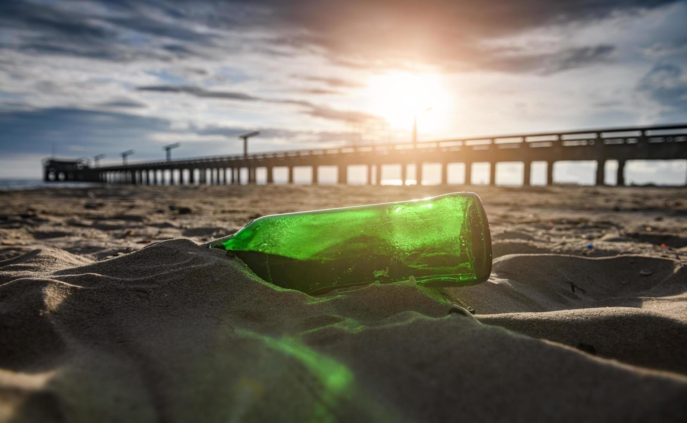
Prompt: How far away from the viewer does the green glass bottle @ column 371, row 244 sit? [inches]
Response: Approximately 14.8in.

